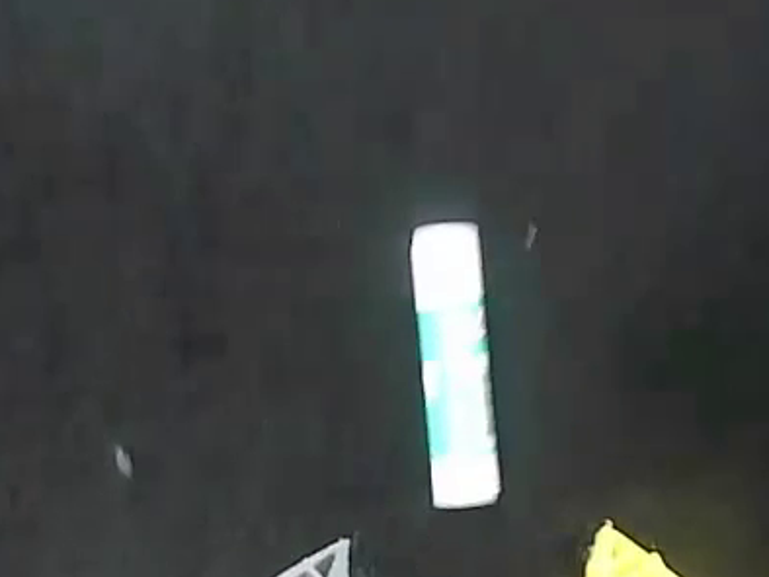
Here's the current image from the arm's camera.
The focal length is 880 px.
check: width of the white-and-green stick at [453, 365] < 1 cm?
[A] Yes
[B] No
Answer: B
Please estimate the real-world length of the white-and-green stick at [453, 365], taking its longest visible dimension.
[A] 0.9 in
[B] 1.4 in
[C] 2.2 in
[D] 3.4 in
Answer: D
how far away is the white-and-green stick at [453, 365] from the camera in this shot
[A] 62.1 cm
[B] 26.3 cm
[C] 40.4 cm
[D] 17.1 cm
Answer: B
